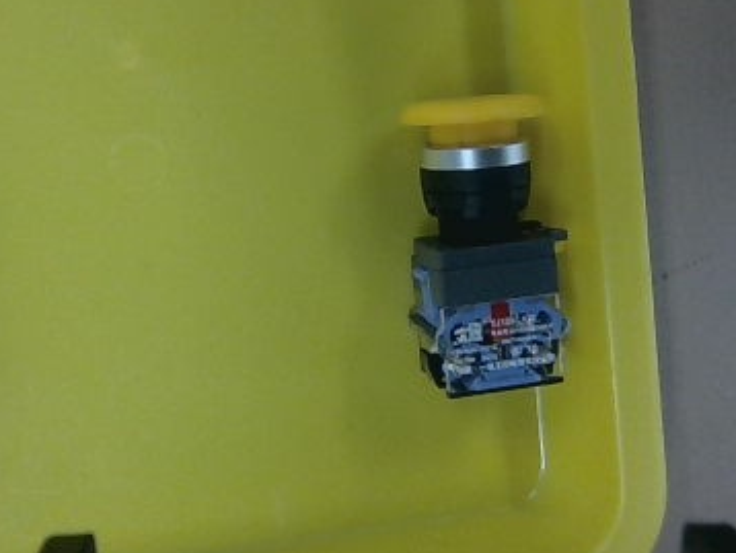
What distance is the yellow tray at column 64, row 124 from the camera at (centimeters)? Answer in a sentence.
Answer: In this image, the depth of the yellow tray at column 64, row 124 is roughly 25.2 centimeters.
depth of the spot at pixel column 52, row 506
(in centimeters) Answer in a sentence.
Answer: Looking through the camera, the spot at pixel column 52, row 506 is about 26.5 centimeters away.
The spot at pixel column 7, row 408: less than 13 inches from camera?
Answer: Yes.
